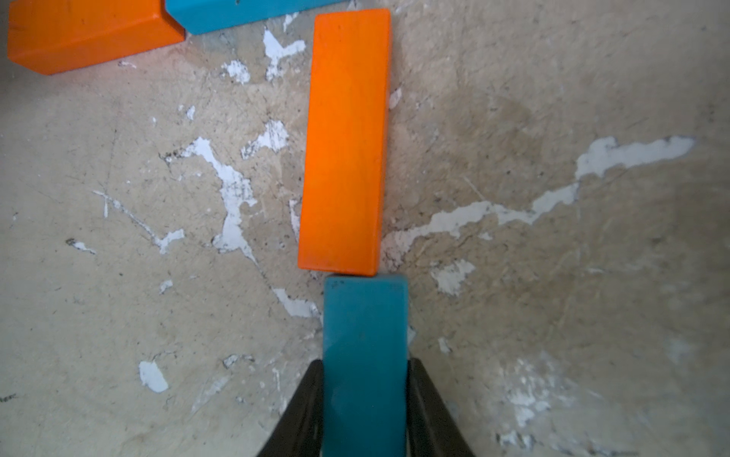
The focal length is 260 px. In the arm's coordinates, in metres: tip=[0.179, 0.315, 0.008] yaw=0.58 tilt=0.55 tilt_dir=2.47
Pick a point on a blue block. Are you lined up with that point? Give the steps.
Blue block: pixel (365, 324)
Where the gripper would land: (364, 374)
Offset right in the picture ≈ 0.002 m
Offset up in the picture ≈ 0.020 m
Picture right, in the arm's axes = (cos(yaw), sin(yaw)) = (cos(0.58), sin(0.58)) = (0.836, 0.548)
Picture up, in the arm's axes = (-sin(yaw), cos(yaw)) = (-0.548, 0.836)
Move = offset right × picture right + offset up × picture up = 0.002 × (0.836, 0.548) + 0.020 × (-0.548, 0.836) = (-0.009, 0.018) m
New position = tip + move = (0.179, 0.315) + (-0.009, 0.018) = (0.170, 0.333) m
Distance to move = √((-0.009)² + 0.018²) = 0.02012 m
Lined up (within 0.02 m)? 0.02012 ≥ 0.02, so no
